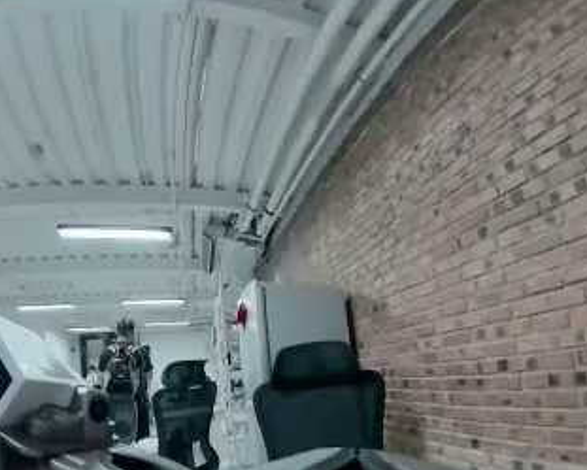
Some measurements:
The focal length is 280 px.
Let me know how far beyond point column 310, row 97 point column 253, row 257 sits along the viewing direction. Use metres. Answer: 1.94
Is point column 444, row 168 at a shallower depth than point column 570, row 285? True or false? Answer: false
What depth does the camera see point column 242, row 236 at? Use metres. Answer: 3.27
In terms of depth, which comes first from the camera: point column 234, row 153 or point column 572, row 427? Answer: point column 572, row 427
